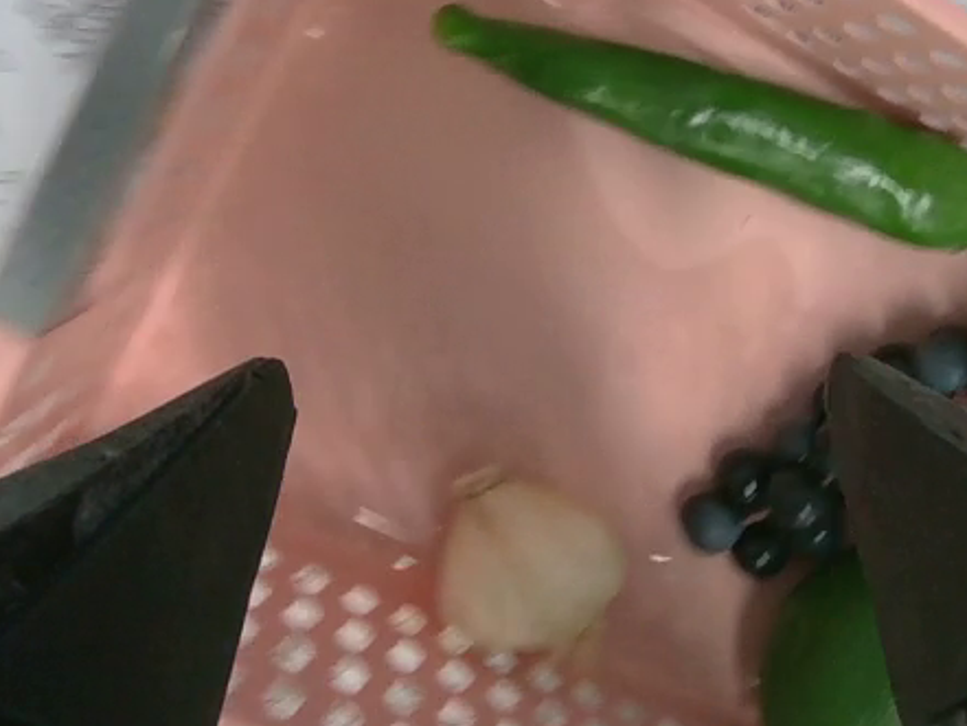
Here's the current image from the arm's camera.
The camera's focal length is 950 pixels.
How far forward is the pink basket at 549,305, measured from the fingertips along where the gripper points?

3 inches

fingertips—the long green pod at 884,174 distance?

6 inches

